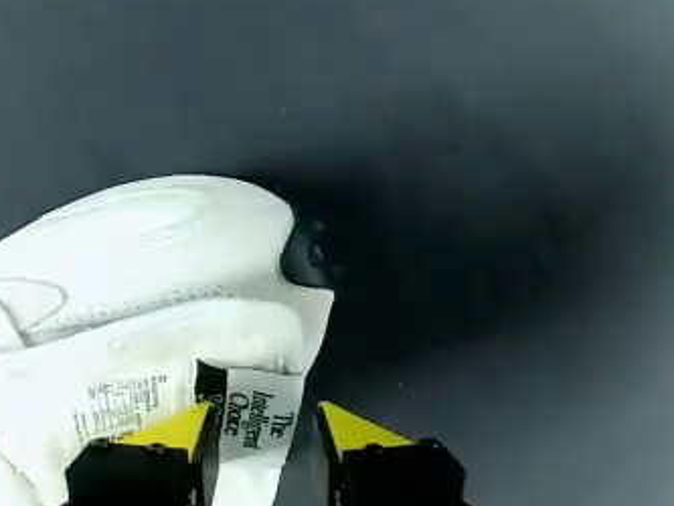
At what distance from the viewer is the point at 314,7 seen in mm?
151

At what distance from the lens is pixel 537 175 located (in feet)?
0.575

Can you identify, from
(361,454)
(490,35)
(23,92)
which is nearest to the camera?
(361,454)

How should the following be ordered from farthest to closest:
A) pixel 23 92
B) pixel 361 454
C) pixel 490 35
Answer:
pixel 490 35, pixel 23 92, pixel 361 454

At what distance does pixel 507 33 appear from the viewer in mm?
168

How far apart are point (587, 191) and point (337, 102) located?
0.129 m

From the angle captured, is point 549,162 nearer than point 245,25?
No

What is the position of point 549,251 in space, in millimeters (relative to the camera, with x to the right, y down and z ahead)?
(99, 0, 180)

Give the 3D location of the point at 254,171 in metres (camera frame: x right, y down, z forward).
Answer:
(-0.030, -0.030, 0.153)

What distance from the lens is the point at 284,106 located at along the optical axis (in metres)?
0.153

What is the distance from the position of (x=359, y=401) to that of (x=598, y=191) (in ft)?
0.501

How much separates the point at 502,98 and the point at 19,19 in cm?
21.7

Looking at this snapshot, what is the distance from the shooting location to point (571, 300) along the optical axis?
185 millimetres

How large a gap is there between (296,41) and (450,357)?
0.144 meters

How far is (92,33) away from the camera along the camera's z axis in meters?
0.135

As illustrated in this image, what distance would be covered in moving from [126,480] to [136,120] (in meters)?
0.127

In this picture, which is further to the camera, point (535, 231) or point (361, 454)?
point (535, 231)

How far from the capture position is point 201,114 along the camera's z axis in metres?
0.148

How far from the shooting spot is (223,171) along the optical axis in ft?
0.496

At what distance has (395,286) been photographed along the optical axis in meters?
0.167

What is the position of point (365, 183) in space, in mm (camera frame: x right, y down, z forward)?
(11, -27, 161)
